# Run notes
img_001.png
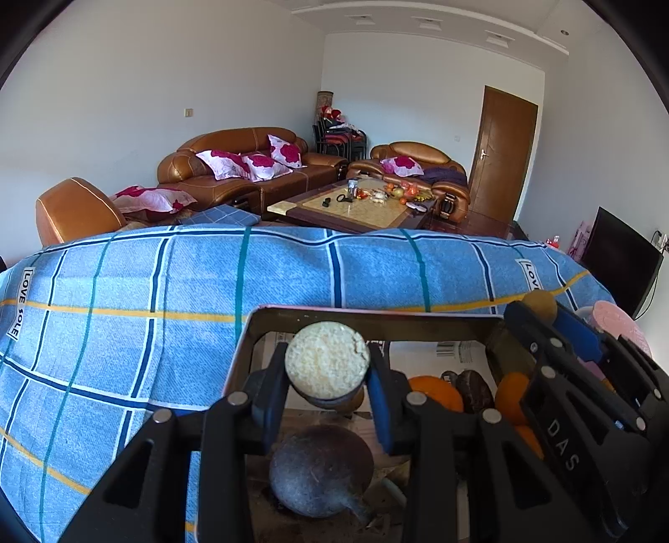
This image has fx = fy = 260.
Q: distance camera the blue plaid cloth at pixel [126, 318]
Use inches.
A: 6.8
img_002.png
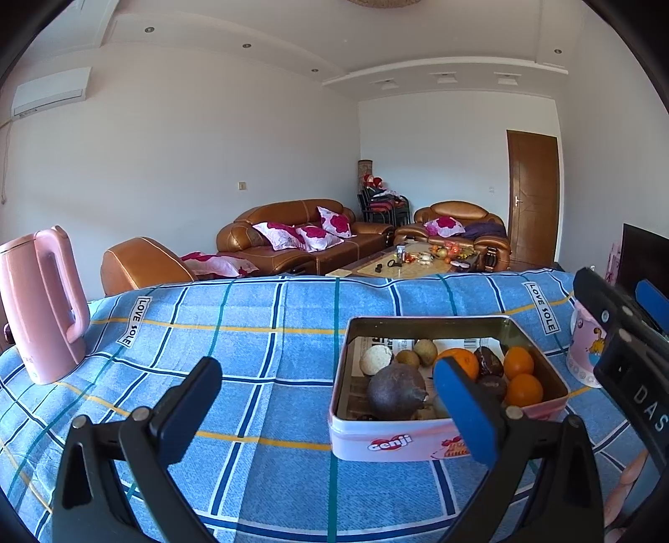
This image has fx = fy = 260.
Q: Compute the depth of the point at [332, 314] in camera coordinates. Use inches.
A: 12.7
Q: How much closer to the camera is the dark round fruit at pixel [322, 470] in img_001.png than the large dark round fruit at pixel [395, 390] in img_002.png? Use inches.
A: 3.7
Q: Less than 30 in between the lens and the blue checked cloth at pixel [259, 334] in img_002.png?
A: yes
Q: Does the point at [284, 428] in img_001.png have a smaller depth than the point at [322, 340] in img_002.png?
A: yes
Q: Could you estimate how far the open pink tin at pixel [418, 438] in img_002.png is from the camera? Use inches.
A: 5.6
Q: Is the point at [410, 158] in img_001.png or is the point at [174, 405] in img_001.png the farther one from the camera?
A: point at [410, 158] in img_001.png
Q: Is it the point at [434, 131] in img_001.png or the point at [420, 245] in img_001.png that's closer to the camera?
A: point at [420, 245] in img_001.png
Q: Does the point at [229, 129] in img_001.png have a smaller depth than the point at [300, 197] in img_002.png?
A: yes
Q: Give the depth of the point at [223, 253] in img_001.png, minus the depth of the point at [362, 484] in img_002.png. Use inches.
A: 2.6
